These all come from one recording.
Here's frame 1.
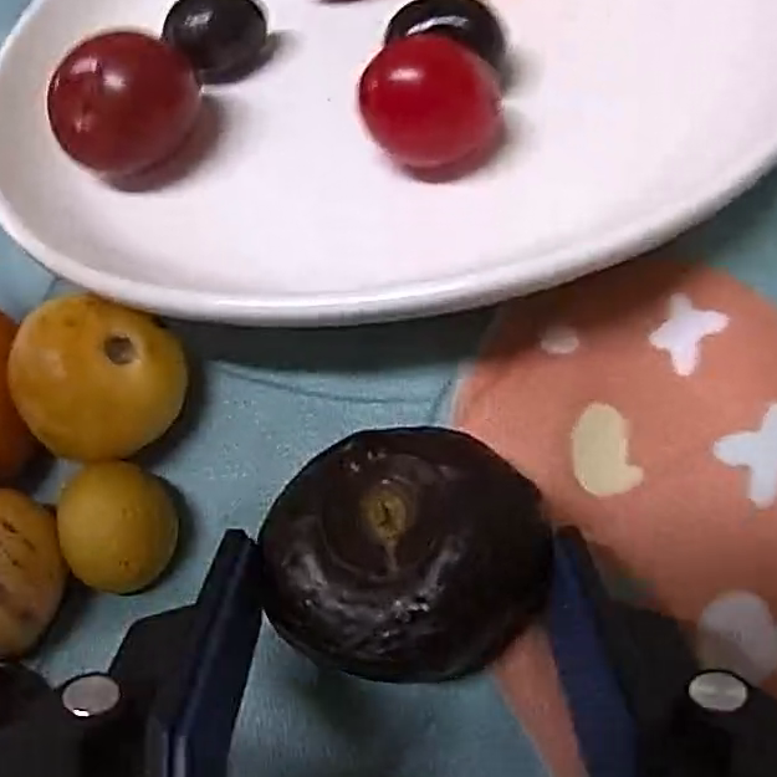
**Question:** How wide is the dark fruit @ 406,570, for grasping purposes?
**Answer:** 5 cm

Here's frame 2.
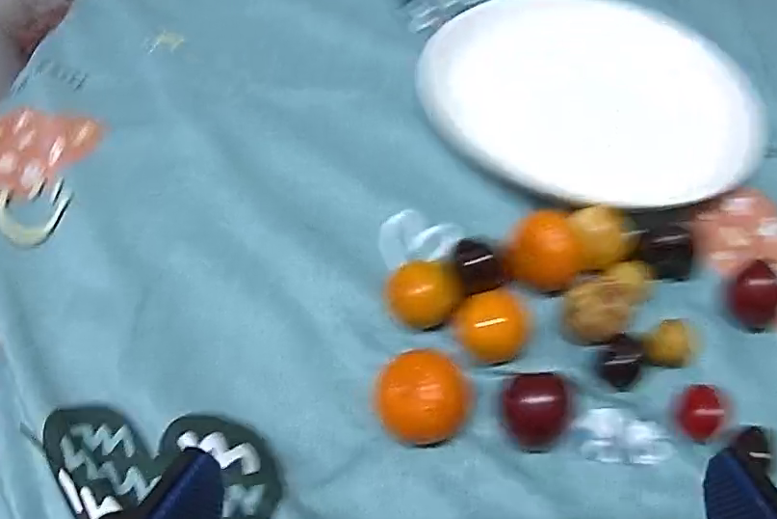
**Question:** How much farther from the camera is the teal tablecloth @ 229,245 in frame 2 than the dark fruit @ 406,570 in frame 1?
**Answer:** 24 cm

